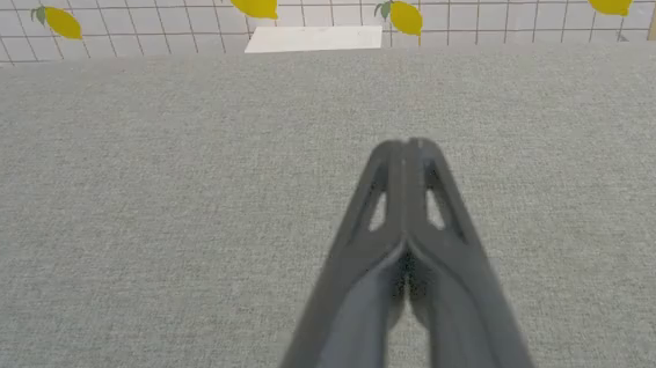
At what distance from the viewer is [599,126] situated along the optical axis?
33.1cm

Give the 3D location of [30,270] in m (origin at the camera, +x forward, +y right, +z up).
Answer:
(0.300, -0.146, -0.041)

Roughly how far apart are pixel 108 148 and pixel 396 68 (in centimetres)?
20.4

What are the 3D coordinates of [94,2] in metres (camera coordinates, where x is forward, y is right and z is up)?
(0.992, -0.403, 0.316)

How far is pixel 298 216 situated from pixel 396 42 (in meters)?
0.734

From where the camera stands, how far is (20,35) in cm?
105.5

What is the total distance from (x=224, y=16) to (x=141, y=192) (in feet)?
2.349

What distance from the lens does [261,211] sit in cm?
31.0

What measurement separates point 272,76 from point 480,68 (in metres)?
0.154

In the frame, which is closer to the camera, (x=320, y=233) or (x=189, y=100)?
(x=320, y=233)

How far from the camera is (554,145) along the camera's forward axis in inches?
12.65

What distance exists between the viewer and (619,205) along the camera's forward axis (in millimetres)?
280

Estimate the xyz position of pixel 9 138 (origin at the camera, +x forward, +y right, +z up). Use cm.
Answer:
(39.9, -21.3, 3.2)

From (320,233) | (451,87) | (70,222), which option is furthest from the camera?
(451,87)

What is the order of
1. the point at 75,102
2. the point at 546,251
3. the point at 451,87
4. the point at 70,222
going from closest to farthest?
the point at 546,251, the point at 70,222, the point at 451,87, the point at 75,102

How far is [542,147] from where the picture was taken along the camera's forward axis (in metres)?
0.321

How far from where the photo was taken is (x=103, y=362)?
0.255 meters

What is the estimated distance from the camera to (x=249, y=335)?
256 millimetres

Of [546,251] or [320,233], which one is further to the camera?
[320,233]

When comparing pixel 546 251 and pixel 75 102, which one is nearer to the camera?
pixel 546 251

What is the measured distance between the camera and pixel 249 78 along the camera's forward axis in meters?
0.425

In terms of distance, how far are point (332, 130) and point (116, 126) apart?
0.147m

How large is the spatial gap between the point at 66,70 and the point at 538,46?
38.3 cm
